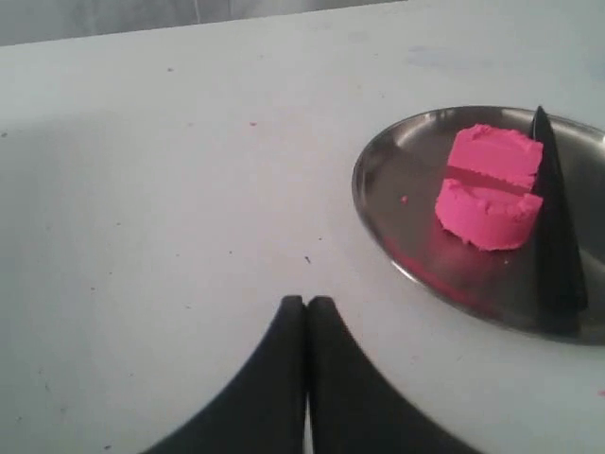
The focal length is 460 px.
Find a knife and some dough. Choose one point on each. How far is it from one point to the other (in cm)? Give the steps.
Knife: at (557, 237), depth ≈ 33.6 cm
Dough: at (484, 216), depth ≈ 31.4 cm
Gap across the image ≈ 6.2 cm
Depth gap = 33.6 − 31.4 = 2.2 cm
Total distance = √(gap across the image² + depth gap²) = √(6.2² + 2.2²) = 6.6 cm
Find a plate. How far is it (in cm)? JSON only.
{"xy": [397, 170], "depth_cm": 39.2}
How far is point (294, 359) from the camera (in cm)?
8.5
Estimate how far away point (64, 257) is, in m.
0.316
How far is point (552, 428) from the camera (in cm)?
23.4
